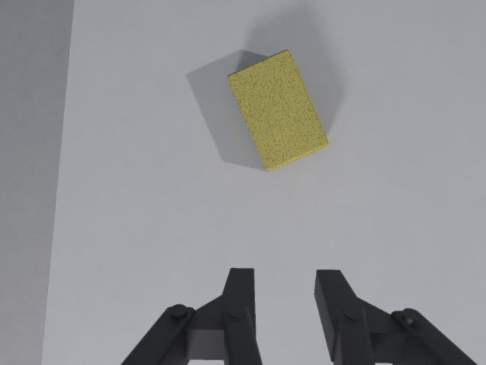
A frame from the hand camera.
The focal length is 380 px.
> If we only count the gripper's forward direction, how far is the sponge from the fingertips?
approx. 208 mm
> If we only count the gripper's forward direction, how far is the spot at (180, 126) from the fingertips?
approx. 240 mm
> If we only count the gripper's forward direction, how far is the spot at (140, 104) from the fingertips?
approx. 250 mm
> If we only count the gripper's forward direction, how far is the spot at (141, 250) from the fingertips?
approx. 200 mm
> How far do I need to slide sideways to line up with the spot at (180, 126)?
left 73 mm
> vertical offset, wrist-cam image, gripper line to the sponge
up 14 mm
